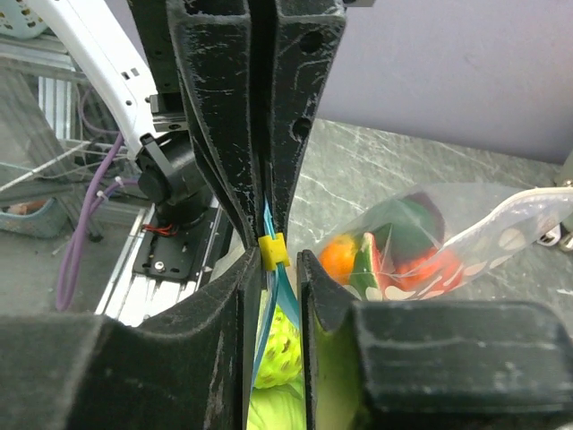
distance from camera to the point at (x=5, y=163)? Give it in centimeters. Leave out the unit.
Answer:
122.8
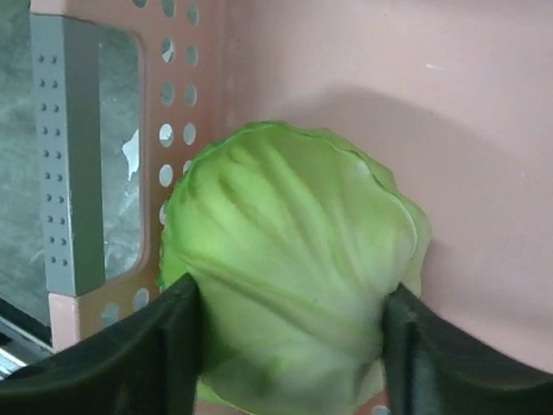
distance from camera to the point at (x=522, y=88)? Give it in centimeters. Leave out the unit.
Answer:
16.6
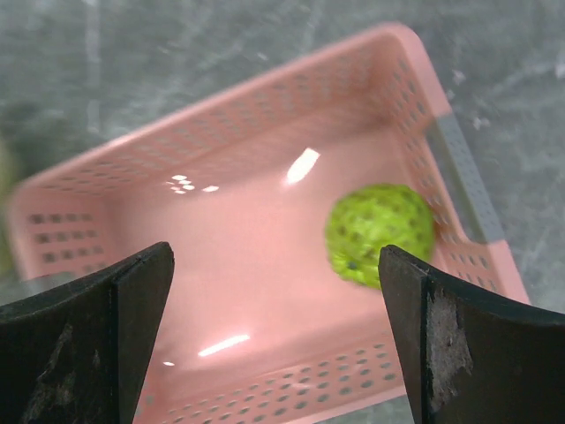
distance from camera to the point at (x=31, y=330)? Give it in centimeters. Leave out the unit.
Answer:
6.4
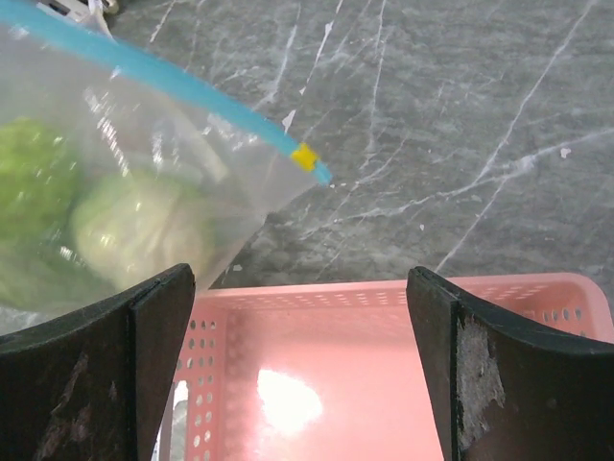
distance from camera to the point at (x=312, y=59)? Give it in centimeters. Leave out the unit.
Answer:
41.4
